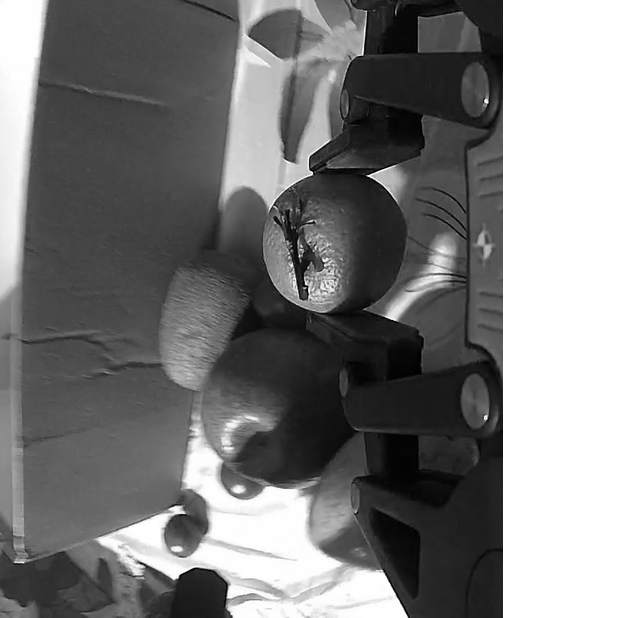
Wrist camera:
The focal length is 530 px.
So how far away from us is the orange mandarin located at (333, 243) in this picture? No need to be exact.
114 mm.
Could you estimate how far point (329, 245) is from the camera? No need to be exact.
115 mm.
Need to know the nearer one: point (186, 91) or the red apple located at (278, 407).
The red apple located at (278, 407).
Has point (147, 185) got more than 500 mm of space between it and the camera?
No.
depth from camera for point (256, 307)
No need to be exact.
228 mm.
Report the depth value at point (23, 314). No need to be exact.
197 mm.
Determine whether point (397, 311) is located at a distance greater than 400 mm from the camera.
No.
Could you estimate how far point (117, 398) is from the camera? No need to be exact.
247 mm.
